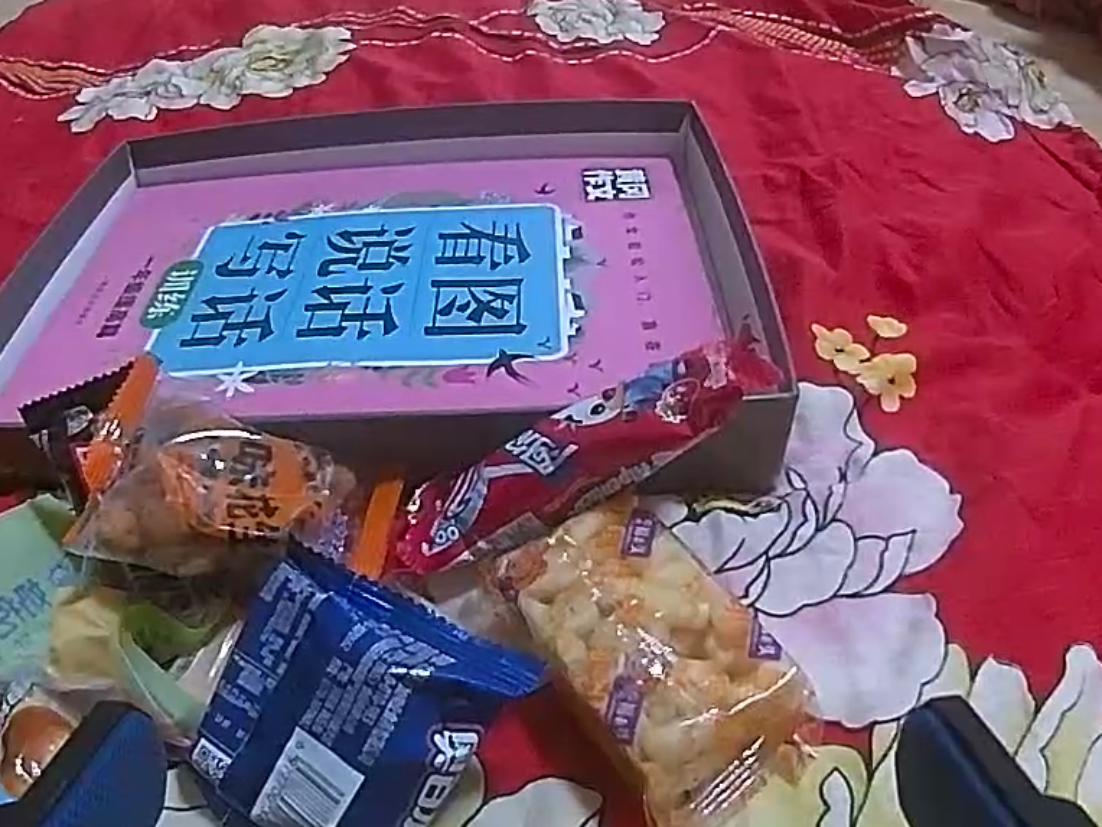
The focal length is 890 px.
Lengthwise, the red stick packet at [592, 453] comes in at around twelve centimetres.
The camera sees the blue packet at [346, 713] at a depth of eighteen centimetres.
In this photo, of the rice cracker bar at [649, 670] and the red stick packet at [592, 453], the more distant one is the red stick packet.
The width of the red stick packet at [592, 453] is three centimetres.
